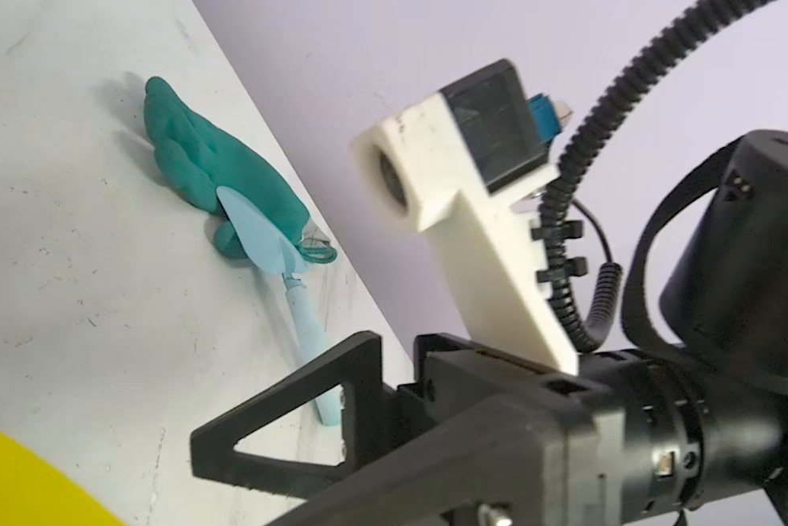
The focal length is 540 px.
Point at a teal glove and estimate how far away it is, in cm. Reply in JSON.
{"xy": [203, 161], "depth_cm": 40.5}
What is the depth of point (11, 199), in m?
0.272
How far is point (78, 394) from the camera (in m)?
0.256
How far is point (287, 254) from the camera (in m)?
0.422
